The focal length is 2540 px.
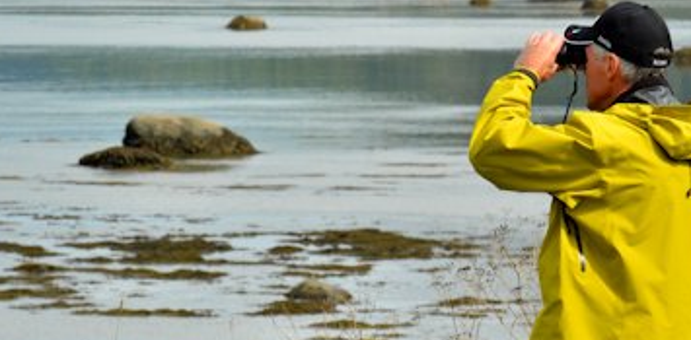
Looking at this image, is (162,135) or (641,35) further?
(162,135)

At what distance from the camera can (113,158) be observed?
29536mm

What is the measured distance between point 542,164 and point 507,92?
0.27 m

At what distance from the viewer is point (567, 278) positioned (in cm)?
769

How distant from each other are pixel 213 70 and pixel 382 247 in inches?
909

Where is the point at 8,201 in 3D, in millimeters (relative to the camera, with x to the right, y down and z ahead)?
(-3479, 322, 26332)

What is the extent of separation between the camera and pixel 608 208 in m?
7.67

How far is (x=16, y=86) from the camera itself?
139 ft

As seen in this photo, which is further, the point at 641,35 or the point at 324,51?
the point at 324,51

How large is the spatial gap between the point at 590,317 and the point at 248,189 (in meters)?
19.7

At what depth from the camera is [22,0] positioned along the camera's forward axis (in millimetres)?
70386

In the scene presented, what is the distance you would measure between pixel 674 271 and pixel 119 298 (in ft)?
41.5

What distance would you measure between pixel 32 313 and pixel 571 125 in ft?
39.4

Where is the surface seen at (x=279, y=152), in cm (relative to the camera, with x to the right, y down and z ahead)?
(-81, -21, 3118)

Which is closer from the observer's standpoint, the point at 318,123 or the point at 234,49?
the point at 318,123

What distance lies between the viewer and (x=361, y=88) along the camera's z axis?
137 feet

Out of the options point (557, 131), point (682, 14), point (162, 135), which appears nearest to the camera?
point (557, 131)

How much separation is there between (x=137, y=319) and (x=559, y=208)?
11493mm

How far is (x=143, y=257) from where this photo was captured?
22.3 metres

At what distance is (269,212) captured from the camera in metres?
25.3

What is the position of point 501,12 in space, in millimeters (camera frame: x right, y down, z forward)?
(3998, -4048, 65229)

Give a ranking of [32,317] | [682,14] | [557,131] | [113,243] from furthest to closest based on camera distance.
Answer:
[682,14] → [113,243] → [32,317] → [557,131]

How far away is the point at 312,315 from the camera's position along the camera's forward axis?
19017 mm
